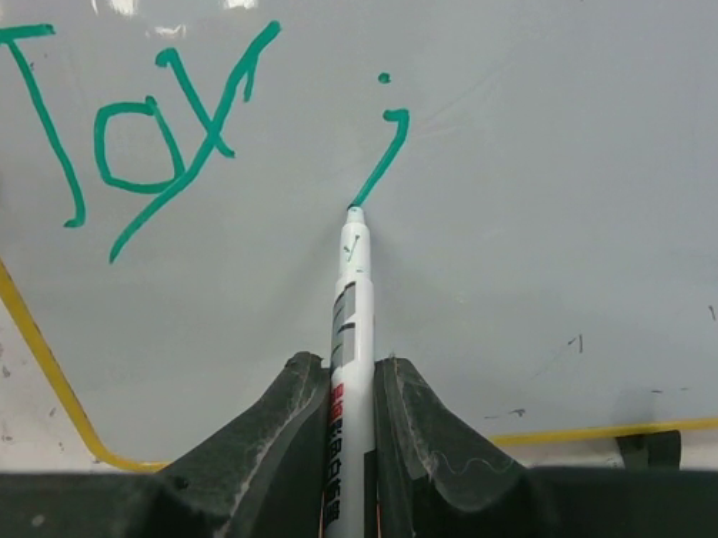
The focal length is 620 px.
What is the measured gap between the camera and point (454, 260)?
190mm

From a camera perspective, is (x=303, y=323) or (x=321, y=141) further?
(x=303, y=323)

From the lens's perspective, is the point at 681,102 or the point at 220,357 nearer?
the point at 681,102

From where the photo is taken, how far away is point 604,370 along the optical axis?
21.9cm

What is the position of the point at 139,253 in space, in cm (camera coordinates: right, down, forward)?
(-6.7, -0.5, 18.8)

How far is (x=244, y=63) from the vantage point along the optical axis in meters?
0.155

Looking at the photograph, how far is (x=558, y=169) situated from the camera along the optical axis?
0.564ft

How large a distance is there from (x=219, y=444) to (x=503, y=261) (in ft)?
0.409

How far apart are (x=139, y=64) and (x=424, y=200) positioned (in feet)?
0.271

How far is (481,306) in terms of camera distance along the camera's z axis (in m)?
0.201

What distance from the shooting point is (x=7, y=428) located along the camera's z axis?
280 mm

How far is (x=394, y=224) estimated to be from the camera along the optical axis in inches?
7.19

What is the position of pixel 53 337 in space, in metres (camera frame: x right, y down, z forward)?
(-0.103, 0.023, 0.207)

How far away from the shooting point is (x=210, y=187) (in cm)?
17.5

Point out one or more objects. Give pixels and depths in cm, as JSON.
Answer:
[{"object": "marker", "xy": [349, 271], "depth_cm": 15.5}]

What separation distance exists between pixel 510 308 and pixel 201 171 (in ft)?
0.345

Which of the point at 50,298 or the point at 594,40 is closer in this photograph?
the point at 594,40

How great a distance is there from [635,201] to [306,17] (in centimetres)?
10.5
